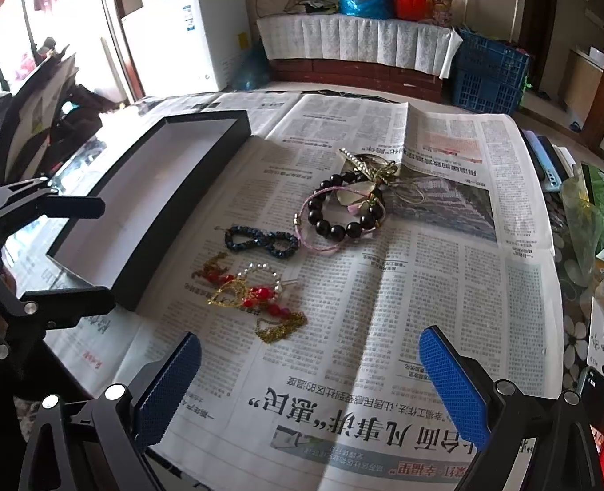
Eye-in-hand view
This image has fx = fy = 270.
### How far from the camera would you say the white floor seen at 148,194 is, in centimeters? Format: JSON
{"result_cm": 32.1}

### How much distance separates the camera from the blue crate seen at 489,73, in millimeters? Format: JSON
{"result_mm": 1055}

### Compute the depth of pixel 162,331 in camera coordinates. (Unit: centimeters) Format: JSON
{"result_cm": 20.6}

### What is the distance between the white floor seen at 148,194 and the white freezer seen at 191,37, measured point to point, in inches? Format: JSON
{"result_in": 66.0}

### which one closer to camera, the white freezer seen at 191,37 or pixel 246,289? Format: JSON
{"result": "pixel 246,289"}

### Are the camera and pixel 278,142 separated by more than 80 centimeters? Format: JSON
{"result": false}

